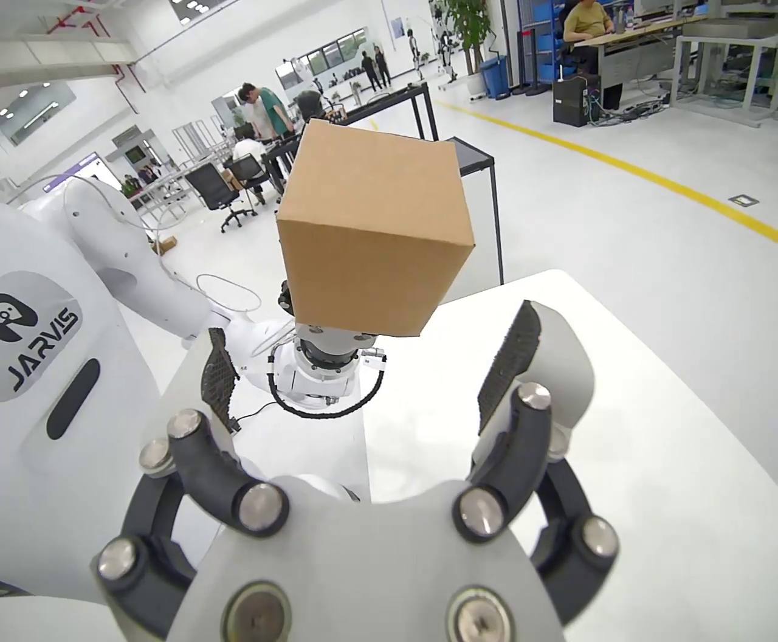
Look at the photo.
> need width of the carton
80 millimetres
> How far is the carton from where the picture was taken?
120 millimetres
